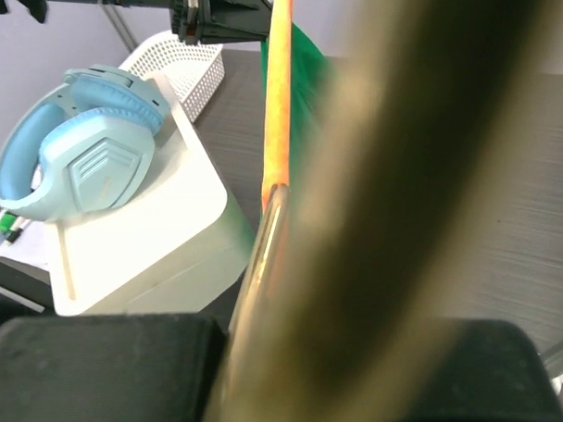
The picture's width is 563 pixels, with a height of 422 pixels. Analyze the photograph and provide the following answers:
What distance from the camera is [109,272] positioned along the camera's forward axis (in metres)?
0.358

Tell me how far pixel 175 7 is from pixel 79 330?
295mm

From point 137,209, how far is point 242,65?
618 millimetres

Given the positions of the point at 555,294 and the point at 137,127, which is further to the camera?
the point at 555,294

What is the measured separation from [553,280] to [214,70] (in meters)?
0.756

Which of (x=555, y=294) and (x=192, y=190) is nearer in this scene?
(x=192, y=190)

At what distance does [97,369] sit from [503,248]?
60.5cm

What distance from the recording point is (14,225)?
758mm

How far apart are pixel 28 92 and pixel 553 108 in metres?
1.110

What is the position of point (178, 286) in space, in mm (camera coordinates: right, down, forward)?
(-106, 77, 373)

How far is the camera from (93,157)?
1.104ft

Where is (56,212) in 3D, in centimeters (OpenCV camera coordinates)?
(-23.1, 0.1, 37.0)

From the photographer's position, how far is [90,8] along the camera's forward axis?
3.069 ft

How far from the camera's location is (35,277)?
686 millimetres

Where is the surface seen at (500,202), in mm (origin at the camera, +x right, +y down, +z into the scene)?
(347, -14, 567)

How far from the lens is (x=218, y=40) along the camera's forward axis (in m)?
0.314

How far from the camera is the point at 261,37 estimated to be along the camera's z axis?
31.6 cm

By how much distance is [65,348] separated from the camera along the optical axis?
1.26 inches

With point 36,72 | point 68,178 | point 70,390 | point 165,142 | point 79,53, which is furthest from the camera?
point 79,53

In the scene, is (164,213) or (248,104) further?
(248,104)

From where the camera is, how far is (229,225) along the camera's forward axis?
0.342m

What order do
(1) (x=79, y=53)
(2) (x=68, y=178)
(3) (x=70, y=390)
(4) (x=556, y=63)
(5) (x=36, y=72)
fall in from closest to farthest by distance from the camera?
1. (3) (x=70, y=390)
2. (2) (x=68, y=178)
3. (4) (x=556, y=63)
4. (5) (x=36, y=72)
5. (1) (x=79, y=53)

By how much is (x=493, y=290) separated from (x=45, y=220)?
1.866 ft
